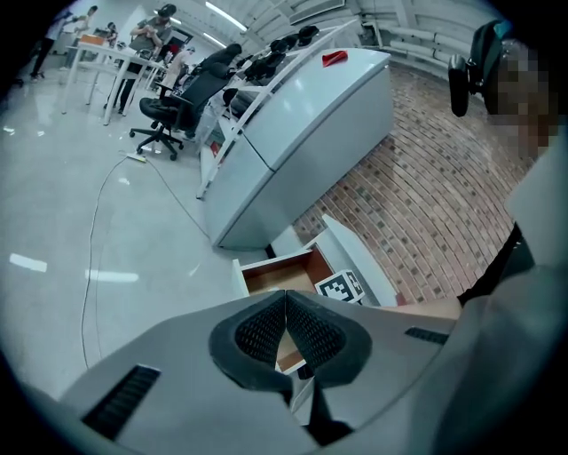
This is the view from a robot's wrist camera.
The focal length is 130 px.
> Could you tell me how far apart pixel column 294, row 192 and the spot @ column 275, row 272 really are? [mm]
~530 millimetres.
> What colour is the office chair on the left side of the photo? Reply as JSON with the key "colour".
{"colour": "black"}
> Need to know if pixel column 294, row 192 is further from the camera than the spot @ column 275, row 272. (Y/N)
Y.
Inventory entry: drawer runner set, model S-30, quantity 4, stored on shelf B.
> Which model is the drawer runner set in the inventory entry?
S-30
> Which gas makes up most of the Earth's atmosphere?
Nitrogen
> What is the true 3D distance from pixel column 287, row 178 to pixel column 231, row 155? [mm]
~515 millimetres.
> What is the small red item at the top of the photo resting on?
The small red item is on top of the white cabinet or counter.
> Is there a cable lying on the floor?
Yes, there is.
